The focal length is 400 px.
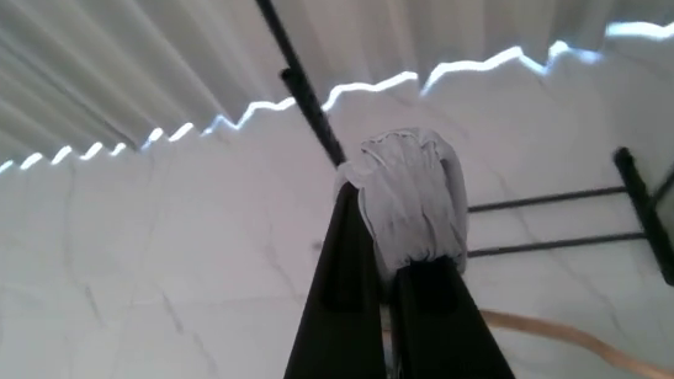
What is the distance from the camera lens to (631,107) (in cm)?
121.9

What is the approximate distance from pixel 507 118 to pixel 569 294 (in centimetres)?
59.5

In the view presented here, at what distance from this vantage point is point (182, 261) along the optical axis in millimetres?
1439

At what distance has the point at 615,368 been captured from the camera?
90.9cm

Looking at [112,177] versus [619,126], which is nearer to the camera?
[619,126]

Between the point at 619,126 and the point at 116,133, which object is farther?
the point at 116,133

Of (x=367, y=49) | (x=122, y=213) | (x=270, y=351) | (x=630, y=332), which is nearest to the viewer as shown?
(x=630, y=332)

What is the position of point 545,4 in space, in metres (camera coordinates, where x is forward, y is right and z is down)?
(1.195, 0.624, -0.556)

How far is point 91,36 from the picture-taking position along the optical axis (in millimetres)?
1320

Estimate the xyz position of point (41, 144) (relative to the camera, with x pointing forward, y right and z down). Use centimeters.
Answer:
(183.9, -136.9, -20.8)

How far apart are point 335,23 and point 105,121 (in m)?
1.059

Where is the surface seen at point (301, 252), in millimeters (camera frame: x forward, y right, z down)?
(1318, -117, 210)

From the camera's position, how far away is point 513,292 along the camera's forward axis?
1069mm

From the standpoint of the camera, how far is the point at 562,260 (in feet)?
3.503

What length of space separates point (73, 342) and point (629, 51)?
7.045 feet

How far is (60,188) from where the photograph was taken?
1.813 metres

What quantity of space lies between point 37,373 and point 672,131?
2.196m

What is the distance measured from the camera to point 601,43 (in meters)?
1.296

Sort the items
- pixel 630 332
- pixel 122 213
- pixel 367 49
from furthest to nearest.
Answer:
pixel 122 213 → pixel 367 49 → pixel 630 332

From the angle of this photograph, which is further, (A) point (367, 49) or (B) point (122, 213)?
(B) point (122, 213)

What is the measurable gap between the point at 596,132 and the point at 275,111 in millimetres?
1141

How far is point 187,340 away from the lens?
1275 mm

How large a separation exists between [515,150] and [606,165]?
25.3cm
